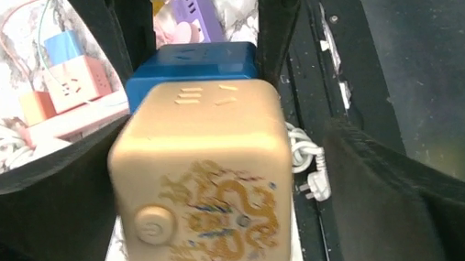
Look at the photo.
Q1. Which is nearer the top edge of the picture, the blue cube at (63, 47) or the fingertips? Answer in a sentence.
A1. The blue cube at (63, 47) is nearer the top of the picture than the fingertips.

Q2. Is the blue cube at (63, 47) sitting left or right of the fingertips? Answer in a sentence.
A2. I'd say left.

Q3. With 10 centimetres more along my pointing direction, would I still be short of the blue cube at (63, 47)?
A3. yes

